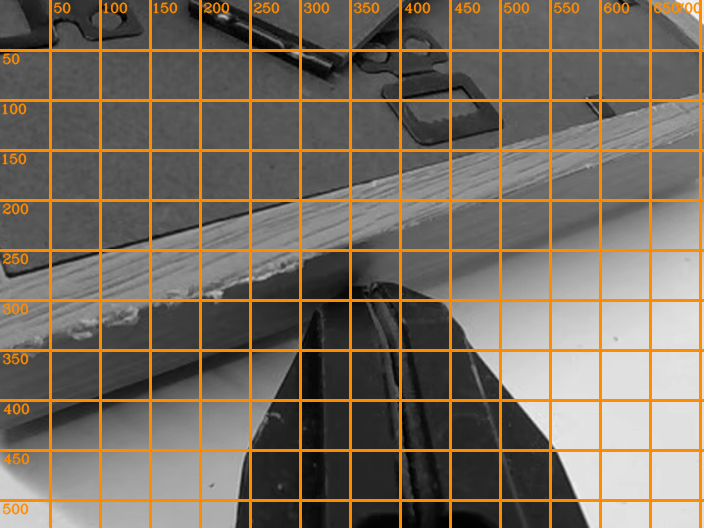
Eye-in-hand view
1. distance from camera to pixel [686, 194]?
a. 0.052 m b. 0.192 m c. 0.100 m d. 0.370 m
b
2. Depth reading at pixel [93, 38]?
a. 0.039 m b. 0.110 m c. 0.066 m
b
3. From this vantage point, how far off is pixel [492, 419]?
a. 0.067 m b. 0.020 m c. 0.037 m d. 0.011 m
a
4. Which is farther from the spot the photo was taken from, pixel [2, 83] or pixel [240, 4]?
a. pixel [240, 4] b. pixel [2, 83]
a
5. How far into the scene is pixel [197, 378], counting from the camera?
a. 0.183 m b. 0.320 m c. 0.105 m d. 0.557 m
c
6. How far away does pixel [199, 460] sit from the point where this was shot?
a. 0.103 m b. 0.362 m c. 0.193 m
a
